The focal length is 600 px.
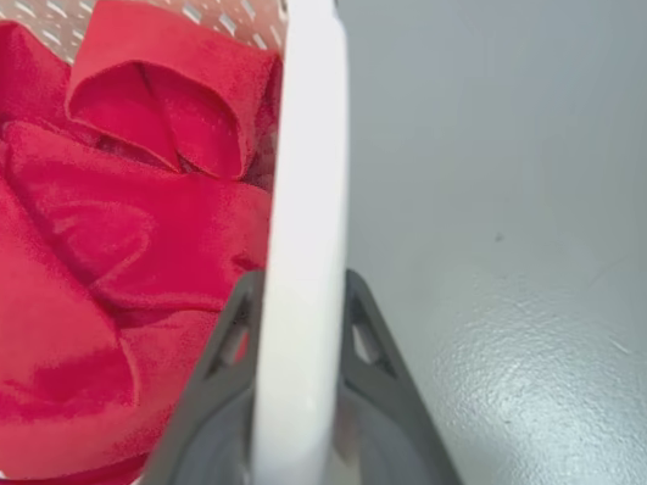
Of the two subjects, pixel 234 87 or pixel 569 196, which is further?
pixel 569 196

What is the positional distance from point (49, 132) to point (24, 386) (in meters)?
0.067

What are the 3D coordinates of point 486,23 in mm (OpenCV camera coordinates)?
(68, -91, 254)

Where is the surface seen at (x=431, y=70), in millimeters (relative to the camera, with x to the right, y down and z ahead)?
(45, -72, 253)

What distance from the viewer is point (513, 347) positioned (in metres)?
0.230

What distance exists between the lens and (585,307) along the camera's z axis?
230mm

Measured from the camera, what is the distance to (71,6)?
0.171 m

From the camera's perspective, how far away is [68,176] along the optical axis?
0.153 meters

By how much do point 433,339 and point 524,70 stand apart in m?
0.116

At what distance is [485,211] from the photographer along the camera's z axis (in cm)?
24.0

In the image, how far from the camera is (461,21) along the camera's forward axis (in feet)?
0.839

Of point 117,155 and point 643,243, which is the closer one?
point 117,155

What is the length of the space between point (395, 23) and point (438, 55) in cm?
2.4

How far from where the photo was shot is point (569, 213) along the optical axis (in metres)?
0.237

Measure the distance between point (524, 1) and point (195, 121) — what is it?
169mm

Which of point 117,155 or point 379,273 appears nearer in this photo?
point 117,155

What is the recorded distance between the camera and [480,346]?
0.231 m

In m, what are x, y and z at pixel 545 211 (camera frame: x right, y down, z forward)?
(0.086, -0.012, 0.238)

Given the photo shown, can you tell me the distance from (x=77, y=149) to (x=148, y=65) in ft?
0.096

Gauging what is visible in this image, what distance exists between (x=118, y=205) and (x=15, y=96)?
45 millimetres

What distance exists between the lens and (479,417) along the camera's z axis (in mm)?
227
